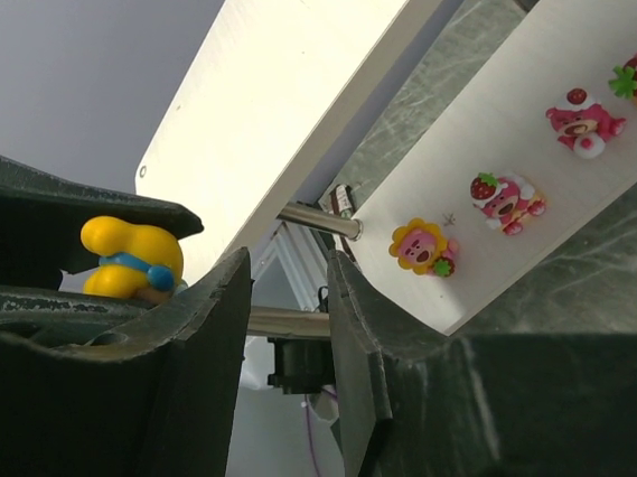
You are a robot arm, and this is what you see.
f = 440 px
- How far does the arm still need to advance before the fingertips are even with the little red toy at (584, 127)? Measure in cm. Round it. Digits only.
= 19
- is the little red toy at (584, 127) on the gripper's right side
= yes
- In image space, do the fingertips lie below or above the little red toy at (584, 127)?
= below
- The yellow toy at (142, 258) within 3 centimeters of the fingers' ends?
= no
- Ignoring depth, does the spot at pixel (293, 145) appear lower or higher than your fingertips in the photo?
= higher
